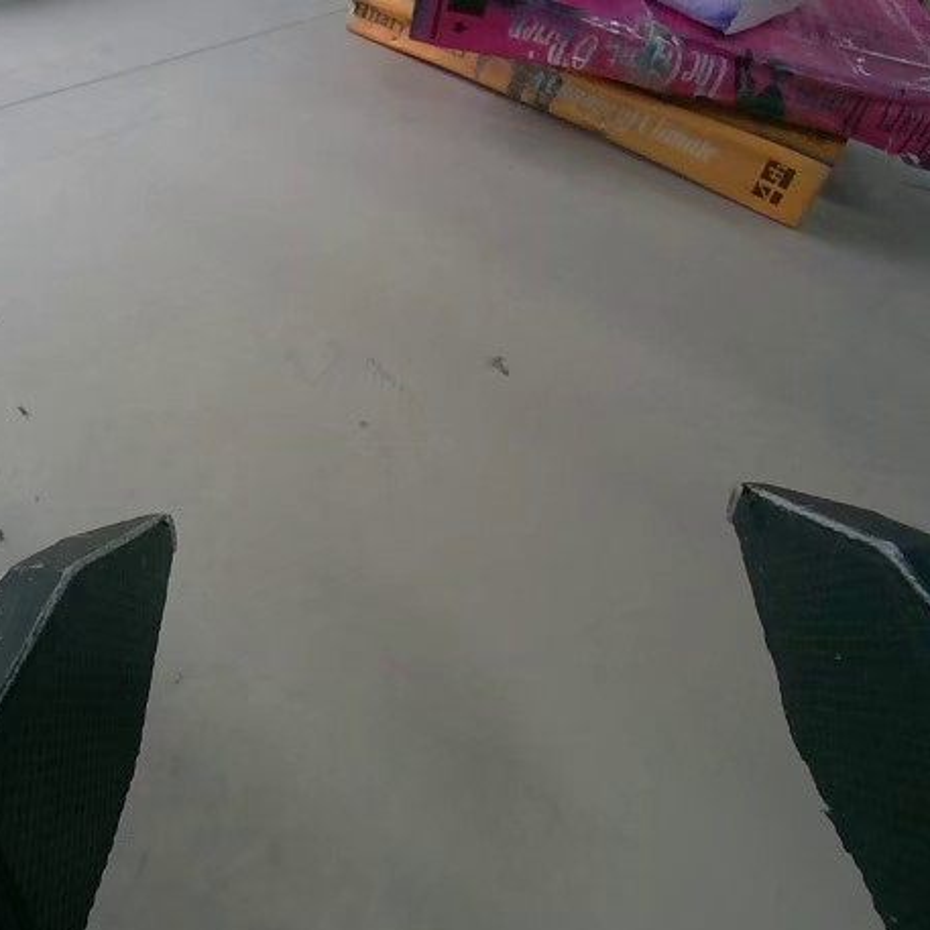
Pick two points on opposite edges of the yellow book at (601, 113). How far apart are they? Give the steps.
Actual size ≈ 21.4 cm
Opposite edges: (360, 36), (821, 184)
Size in the image = √((821 - 360)² + (184 - 36)²) = 484 px
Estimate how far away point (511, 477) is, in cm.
20.5
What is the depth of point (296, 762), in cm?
14.2
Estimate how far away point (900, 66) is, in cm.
32.4
